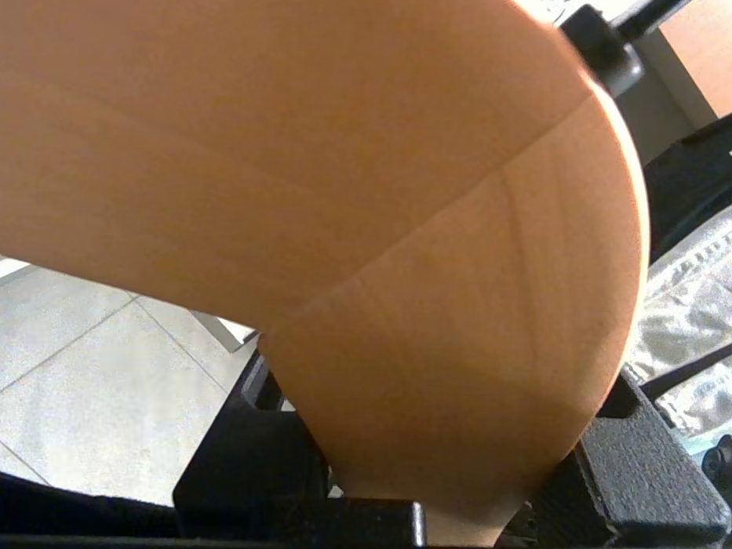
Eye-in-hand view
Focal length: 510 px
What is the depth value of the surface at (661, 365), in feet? 2.8
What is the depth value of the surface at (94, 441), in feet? 4.6
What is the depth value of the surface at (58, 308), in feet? 5.2
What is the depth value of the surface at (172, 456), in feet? 5.1
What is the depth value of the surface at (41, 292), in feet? 5.2
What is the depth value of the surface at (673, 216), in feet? 3.2
